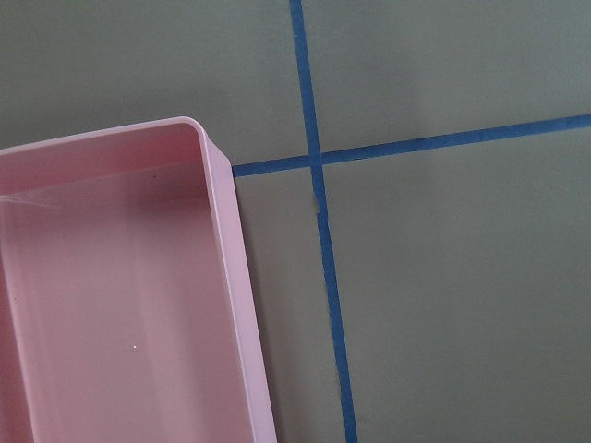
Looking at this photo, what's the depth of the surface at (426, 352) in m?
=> Approximately 0.36 m.
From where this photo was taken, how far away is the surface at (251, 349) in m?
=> Approximately 0.32 m.
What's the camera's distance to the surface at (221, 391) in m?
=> Approximately 0.38 m.
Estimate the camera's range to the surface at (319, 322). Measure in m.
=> Approximately 0.37 m.
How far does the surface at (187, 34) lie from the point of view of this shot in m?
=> Approximately 0.38 m.
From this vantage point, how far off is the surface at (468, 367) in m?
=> Approximately 0.36 m.
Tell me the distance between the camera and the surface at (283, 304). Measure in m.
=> Approximately 0.37 m.
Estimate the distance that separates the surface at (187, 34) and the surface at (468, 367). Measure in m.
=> Approximately 0.38 m.
